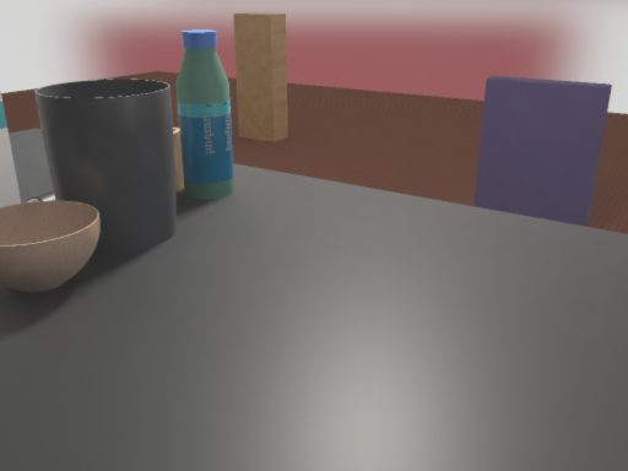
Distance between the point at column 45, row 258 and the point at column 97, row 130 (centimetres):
9.8
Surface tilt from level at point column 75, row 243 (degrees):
83
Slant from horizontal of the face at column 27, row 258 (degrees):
81
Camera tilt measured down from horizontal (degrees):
22
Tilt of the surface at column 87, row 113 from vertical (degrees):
0
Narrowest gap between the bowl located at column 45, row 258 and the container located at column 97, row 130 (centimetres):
0.6
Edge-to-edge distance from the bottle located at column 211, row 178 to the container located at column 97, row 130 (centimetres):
5.1
